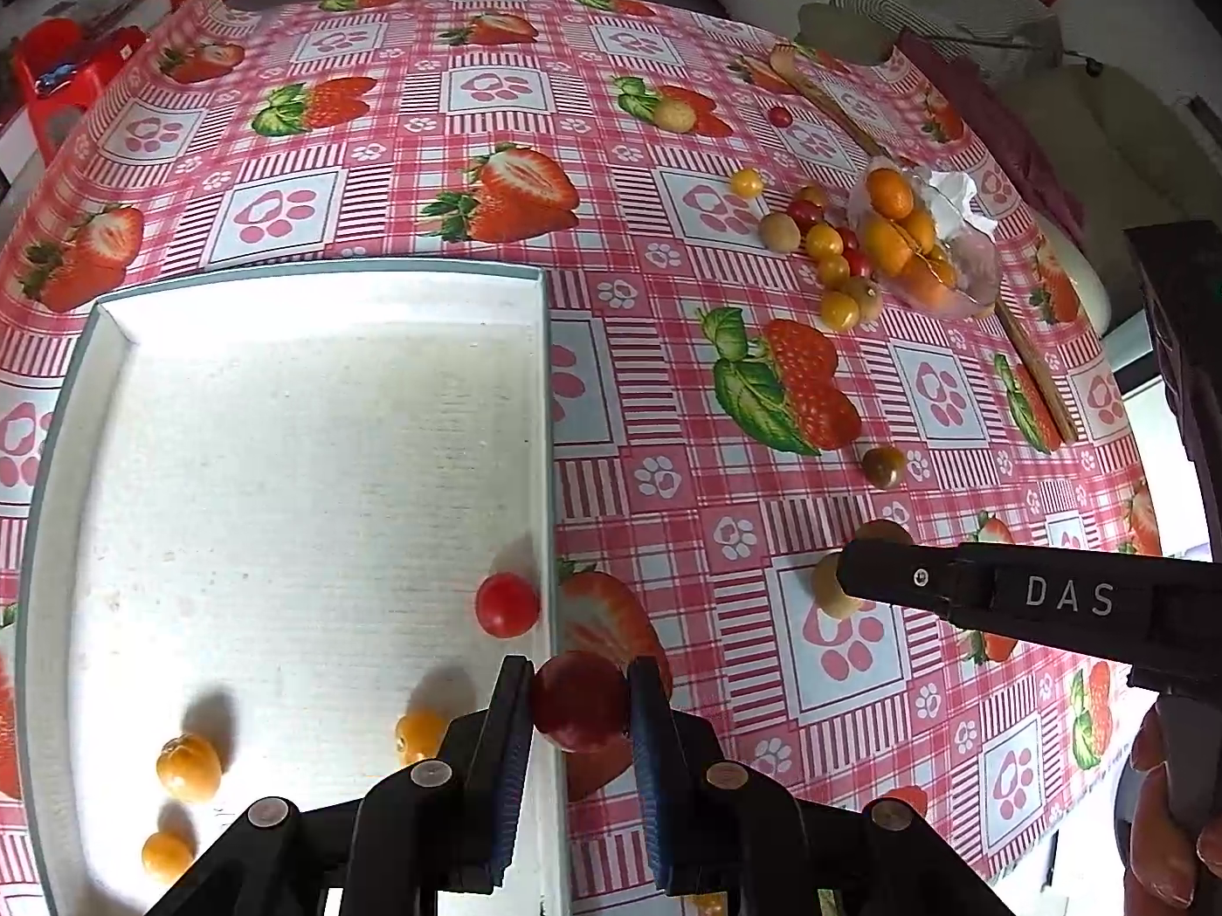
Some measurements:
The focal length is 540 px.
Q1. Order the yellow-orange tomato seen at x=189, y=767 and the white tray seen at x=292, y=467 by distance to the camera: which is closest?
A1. yellow-orange tomato

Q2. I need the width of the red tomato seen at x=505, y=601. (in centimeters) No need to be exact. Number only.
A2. 2

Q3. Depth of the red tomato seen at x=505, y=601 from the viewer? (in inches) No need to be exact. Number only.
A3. 7

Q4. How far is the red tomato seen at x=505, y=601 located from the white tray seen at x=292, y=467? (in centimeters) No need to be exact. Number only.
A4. 10

